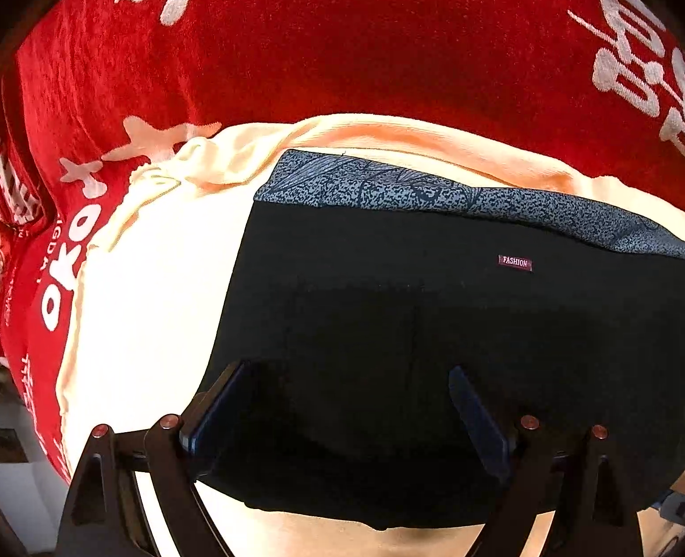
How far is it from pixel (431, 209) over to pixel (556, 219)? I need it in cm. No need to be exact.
8

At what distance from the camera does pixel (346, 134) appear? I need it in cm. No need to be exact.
17

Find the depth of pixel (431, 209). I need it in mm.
134

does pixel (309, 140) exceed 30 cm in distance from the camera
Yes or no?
no

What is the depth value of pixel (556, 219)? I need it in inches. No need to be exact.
5

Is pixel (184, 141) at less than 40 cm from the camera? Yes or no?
yes

